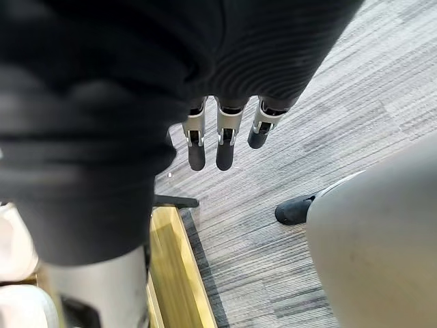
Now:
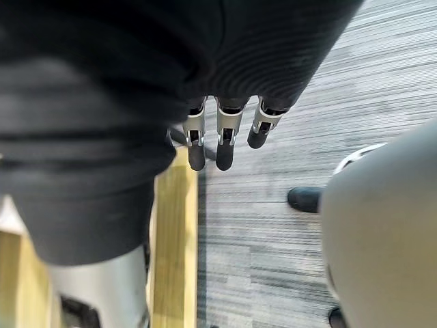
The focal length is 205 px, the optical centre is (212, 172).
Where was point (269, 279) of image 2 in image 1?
[293, 307]
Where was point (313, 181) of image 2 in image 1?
[291, 192]
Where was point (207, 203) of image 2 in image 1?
[205, 250]
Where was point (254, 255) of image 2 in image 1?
[269, 287]
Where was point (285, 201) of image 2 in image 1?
[275, 221]
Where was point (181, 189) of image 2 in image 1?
[173, 248]
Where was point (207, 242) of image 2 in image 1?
[218, 292]
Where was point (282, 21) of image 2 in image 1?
on the gripper
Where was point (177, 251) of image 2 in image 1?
[190, 315]
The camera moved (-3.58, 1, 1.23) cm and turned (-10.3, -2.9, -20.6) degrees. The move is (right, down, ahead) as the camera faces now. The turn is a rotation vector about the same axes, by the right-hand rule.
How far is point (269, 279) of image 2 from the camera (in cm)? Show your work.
Same point in image 1: (293, 307)
Lens distortion: small
Without the rotation = (293, 307) rotated by (10.3, 2.9, 20.6) degrees = (254, 280)
Shift in x = 254 - 269 = -15 px
Pixels from centre = 254 - 212 = 42 px
Depth = (focal length * move right - pixels from centre * move ahead) / shift = (205 * (-3.58) - 42 * 1.23) / (-15) = (-733.9 - 51.66) / (-15) = -785.56 / (-15) = 52.4 cm
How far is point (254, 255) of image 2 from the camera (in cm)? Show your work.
Same point in image 1: (269, 287)
Lens distortion: small
Without the rotation = (269, 287) rotated by (10.3, 2.9, 20.6) degrees = (240, 257)
Shift in x = 240 - 254 = -14 px
Pixels from centre = 240 - 212 = 28 px
Depth = (focal length * move right - pixels from centre * move ahead) / shift = (205 * (-3.58) - 28 * 1.23) / (-14) = (-733.9 - 34.44) / (-14) = -768.34 / (-14) = 54.9 cm
